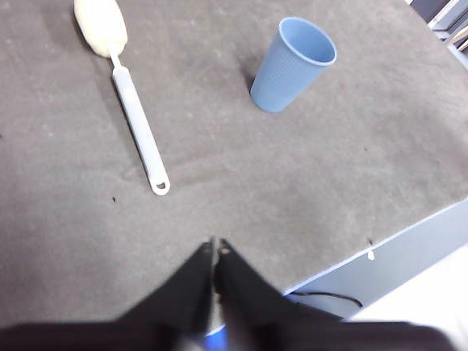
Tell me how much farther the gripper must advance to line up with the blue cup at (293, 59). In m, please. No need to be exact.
Still 0.35 meters.
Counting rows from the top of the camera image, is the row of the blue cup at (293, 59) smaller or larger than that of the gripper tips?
The row number is smaller for the blue cup at (293, 59).
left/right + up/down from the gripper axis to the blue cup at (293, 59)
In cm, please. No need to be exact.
It's 9 centimeters right and 5 centimeters up.
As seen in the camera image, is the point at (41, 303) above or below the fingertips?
In the camera image, the point at (41, 303) is below the fingertips.
